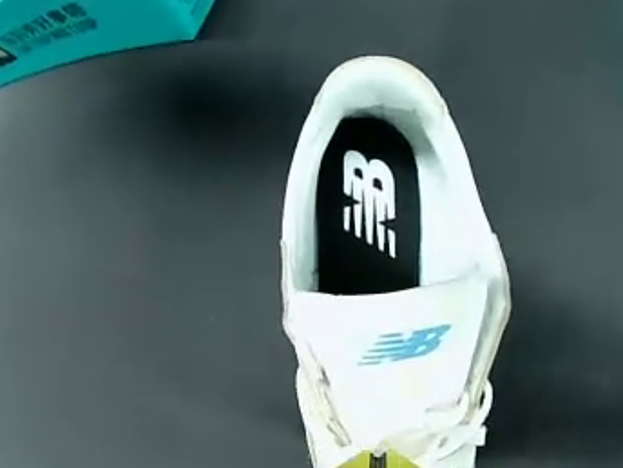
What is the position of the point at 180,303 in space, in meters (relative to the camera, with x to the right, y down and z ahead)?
(-0.097, 0.047, 0.265)

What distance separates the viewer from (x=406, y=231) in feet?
0.679

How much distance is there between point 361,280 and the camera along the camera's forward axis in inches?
8.04

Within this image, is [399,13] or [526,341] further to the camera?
[399,13]

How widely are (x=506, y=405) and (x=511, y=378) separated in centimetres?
2.0

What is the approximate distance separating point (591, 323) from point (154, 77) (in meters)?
0.403

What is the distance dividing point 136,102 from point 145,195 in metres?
0.091

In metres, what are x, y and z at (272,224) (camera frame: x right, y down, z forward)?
(-0.027, -0.007, 0.260)

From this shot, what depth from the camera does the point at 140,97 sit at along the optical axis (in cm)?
30.0

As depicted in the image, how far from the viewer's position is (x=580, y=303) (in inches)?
8.43

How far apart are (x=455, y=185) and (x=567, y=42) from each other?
23.0 centimetres

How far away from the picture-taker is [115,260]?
0.282 meters

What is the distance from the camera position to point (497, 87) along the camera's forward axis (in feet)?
0.810

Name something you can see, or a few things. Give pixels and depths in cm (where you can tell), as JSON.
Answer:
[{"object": "black insole", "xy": [364, 211], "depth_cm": 20.7}, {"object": "tongue", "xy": [395, 345]}]

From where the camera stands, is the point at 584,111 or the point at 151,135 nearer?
the point at 584,111

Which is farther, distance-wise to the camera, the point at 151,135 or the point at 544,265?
the point at 151,135

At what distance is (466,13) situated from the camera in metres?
0.260

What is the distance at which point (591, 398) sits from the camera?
20.1 cm
